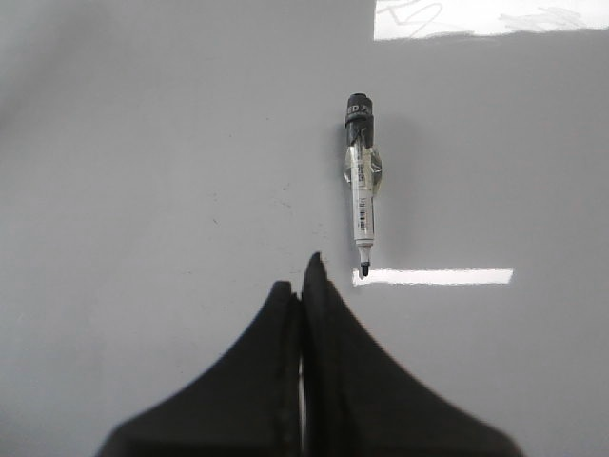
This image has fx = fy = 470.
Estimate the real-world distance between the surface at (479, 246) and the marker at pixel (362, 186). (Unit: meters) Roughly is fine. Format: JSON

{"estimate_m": 0.10}

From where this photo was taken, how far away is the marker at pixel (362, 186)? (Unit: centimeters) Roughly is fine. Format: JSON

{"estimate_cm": 34}

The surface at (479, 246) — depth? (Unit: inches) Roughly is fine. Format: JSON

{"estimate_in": 14}

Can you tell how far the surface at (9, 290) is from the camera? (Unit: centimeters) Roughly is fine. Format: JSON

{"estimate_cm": 36}

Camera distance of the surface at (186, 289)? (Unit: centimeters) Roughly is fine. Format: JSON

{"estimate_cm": 35}

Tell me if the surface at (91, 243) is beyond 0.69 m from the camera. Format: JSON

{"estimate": false}

